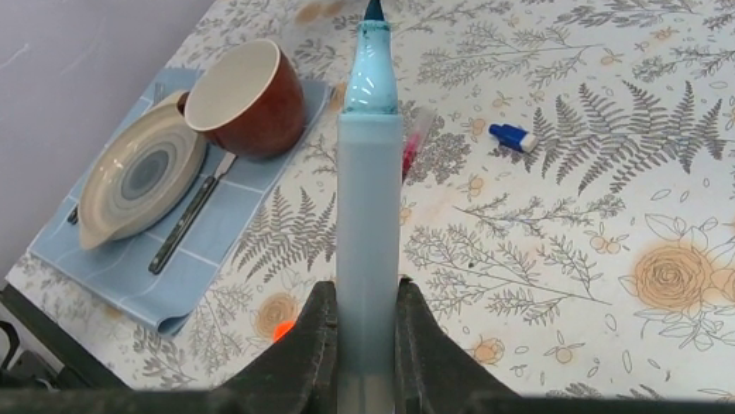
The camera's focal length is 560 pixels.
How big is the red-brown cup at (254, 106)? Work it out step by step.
Real size ≈ 11.4 cm
Edges: (214, 67), (293, 145)
Size in pixels = √((293 − 214)² + (145 − 67)²) = 111 px
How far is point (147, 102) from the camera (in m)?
0.754
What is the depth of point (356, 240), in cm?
11.9
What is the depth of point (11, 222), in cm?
74.1
